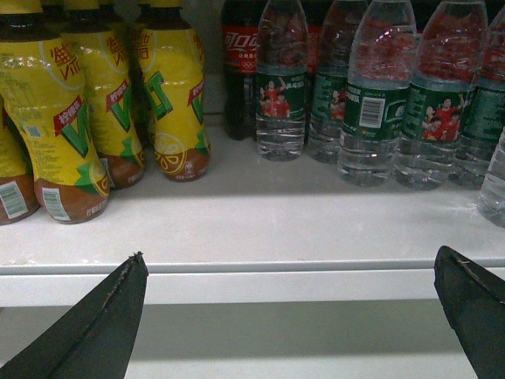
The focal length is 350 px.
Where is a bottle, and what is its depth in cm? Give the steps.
Pixel: (383, 46)
Edge pixels: (348, 73), (409, 83)
Span in pixels = √((409 − 348)² + (83 − 73)²) = 62 px
Real span ≈ 6.2 cm
Depth = focal length × real span / span in pixels = 350 × 6.2 / 62 = 35.0 cm
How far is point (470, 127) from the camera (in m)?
0.380
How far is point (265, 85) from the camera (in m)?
0.421
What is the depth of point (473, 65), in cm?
33.4
